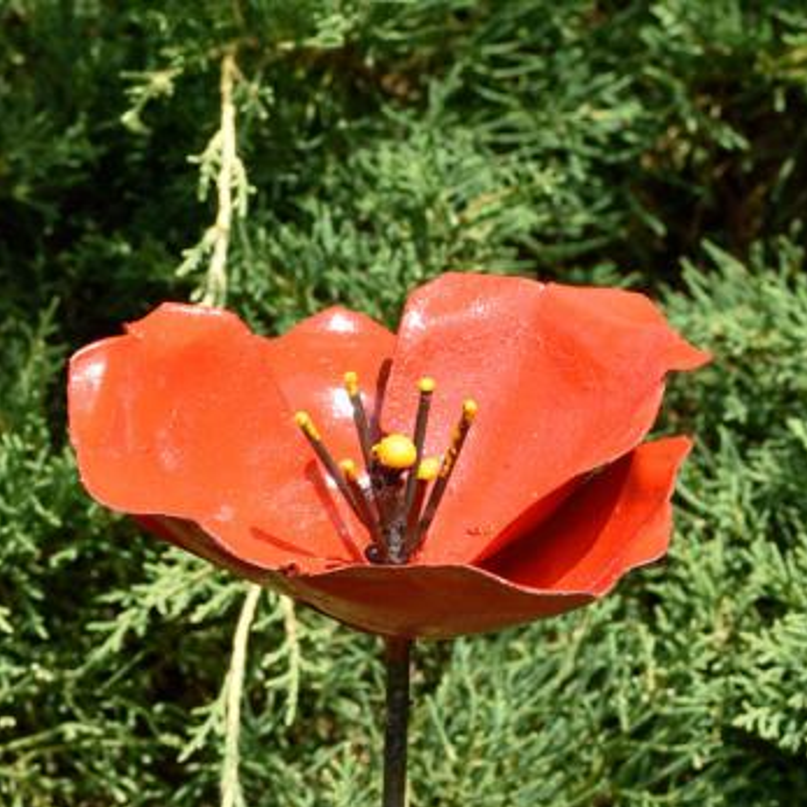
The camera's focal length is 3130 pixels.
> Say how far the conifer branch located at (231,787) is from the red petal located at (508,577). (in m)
Around 0.114 meters
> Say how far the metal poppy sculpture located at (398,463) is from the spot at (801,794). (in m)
Around 0.194 meters
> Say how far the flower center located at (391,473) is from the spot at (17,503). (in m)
Around 0.170 meters
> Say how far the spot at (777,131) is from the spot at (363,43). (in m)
Around 0.134 meters
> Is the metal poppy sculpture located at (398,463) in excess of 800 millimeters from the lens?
Nope
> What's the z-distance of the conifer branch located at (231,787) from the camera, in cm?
Around 71.0 centimeters
